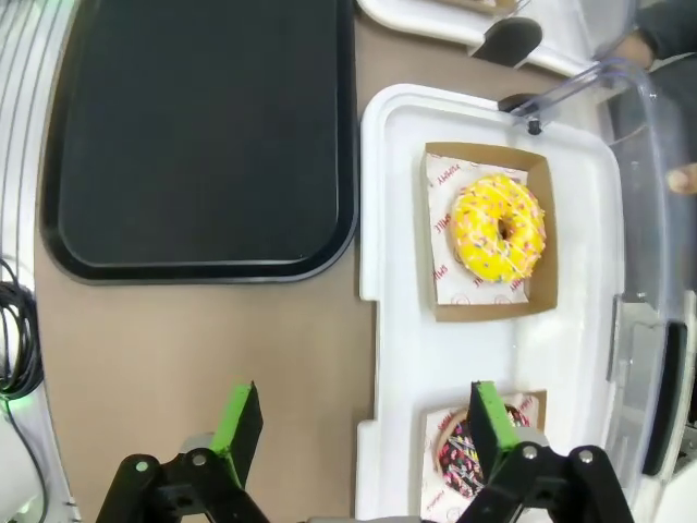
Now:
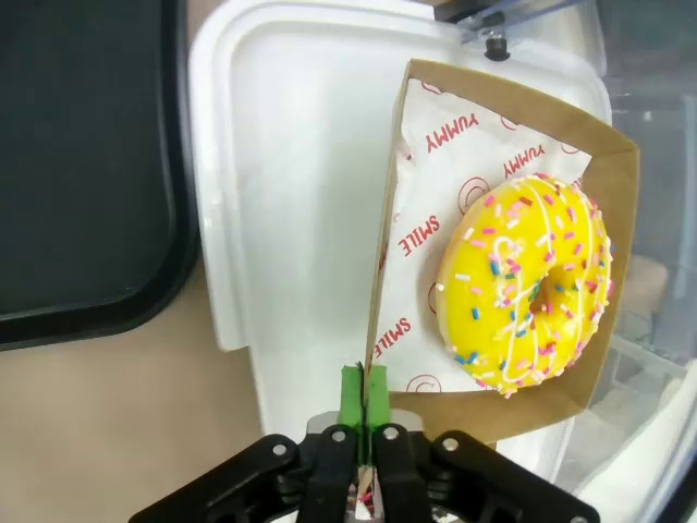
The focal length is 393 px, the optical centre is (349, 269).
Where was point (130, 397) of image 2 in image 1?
[281, 340]
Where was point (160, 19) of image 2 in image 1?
[335, 94]
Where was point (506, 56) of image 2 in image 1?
[539, 131]
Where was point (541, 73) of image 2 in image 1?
[567, 146]
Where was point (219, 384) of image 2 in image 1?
[349, 337]
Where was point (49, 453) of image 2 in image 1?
[191, 387]
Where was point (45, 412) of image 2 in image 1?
[203, 347]
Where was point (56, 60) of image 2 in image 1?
[265, 104]
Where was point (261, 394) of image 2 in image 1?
[384, 340]
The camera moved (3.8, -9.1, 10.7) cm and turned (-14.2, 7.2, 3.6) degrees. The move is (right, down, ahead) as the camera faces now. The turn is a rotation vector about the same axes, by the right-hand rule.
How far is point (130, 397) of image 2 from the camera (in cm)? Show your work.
Match in image 1: (281, 340)
Lens distortion: too large to triangulate
Depth by eye: about 20.0 cm
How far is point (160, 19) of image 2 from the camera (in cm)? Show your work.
Match in image 1: (335, 94)
Lens distortion: too large to triangulate
Depth by eye: about 15.7 cm
